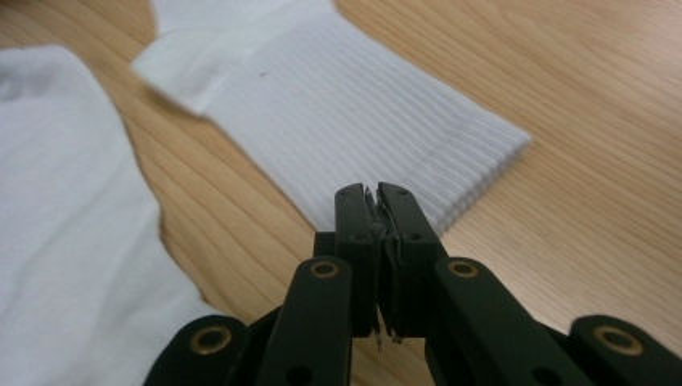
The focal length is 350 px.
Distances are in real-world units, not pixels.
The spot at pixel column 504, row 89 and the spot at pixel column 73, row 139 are 18.2 cm apart.
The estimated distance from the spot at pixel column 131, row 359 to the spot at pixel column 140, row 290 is 2.2 cm.
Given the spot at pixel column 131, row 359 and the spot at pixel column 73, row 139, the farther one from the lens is the spot at pixel column 73, row 139.
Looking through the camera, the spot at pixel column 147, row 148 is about 14.5 cm away.
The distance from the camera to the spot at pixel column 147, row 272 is 12.4 cm.
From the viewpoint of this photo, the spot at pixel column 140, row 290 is 12.2 cm away.
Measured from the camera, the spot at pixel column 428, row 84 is 13.7 cm away.
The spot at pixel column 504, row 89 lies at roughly 13.2 cm from the camera.
